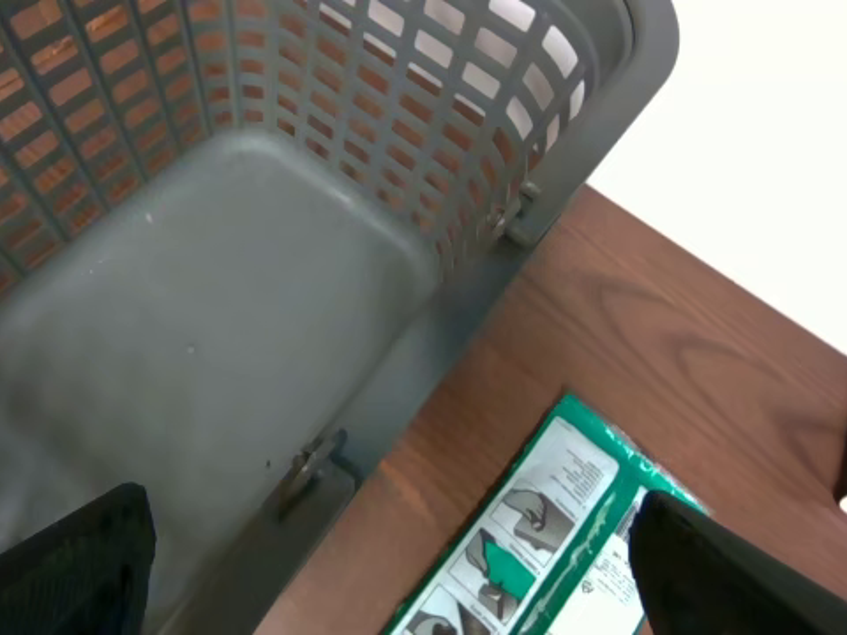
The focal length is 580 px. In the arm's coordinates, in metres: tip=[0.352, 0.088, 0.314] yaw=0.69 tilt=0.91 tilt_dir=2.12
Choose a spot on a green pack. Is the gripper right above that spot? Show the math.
Green pack: pixel (530, 575)
Spot straight below the gripper: (305, 571)
Offset right in the picture ≈ 0.152 m
Offset up in the picture ≈ -0.001 m
Picture right, in the arm's axes = (cos(yaw), sin(yaw)) = (cos(0.69), sin(0.69)) = (0.771, 0.637)
Picture up, in the arm's axes = (-sin(yaw), cos(yaw)) = (-0.637, 0.771)
Move = offset right · picture right + offset up · picture up = 0.152 · (0.771, 0.637) + (-0.001) · (-0.637, 0.771) = (0.118, 0.096) m
Target = tip + move = (0.352, 0.088) + (0.118, 0.096) = (0.470, 0.184) m
Length of the move = √(0.118² + 0.096²) = 0.152 m
Lined up (within 0.02 m)? 0.152 ≥ 0.02, so no
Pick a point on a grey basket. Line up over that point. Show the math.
Grey basket: pixel (256, 311)
Spot straight below the gripper: (305, 571)
Offset right in the picture ≈ -0.052 m
Offset up in the picture ≈ 0.182 m
Picture right, in the arm's axes = (cos(yaw), sin(yaw)) = (cos(0.69), sin(0.69)) = (0.771, 0.637)
Picture up, in the arm's axes = (-sin(yaw), cos(yaw)) = (-0.637, 0.771)
Move = offset right · picture right + offset up · picture up = -0.052 · (0.771, 0.637) + 0.182 · (-0.637, 0.771) = (-0.156, 0.107) m
Target = tip + move = (0.352, 0.088) + (-0.156, 0.107) = (0.196, 0.195) m
Length of the move = √((-0.156)² + 0.107²) = 0.189 m
Lined up before the move (within 0.02 m)? 0.189 ≥ 0.02, so no
